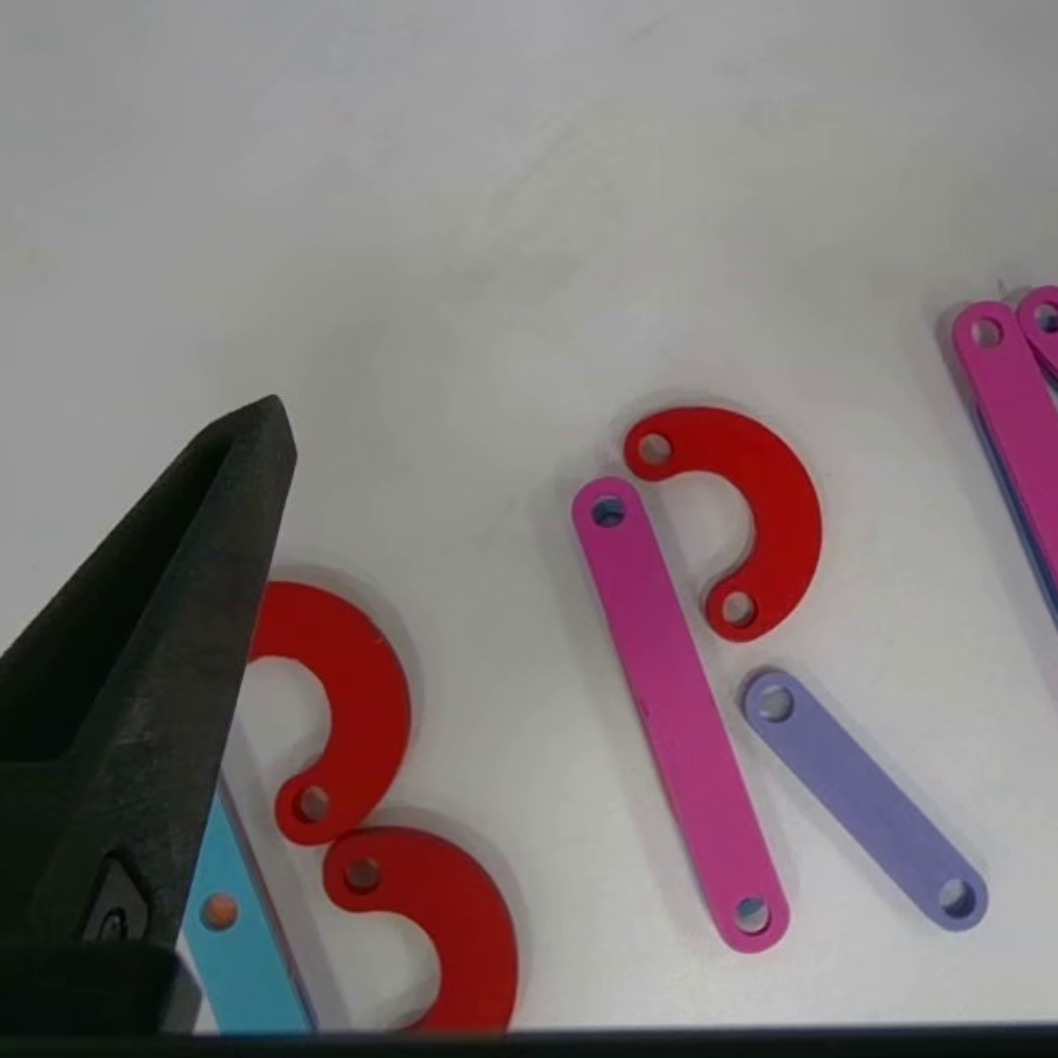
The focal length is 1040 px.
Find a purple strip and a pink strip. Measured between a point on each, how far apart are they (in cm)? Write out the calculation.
Purple strip: pixel (865, 802), depth ≈ 28.3 cm
Pink strip: pixel (673, 702), depth ≈ 27.8 cm
Difference in the image plane ≈ 6.0 cm
Depth difference = 28.3 - 27.8 = 0.5 cm
Straight-line distance = sqrt(difference in the image plane^2 + depth difference^2) = sqrt(6.0^2 + 0.5^2) = 6.0 cm
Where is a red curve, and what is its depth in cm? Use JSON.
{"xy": [788, 511], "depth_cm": 29.4}
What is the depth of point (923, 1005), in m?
0.28
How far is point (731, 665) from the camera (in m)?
0.29
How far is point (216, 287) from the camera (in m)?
0.30
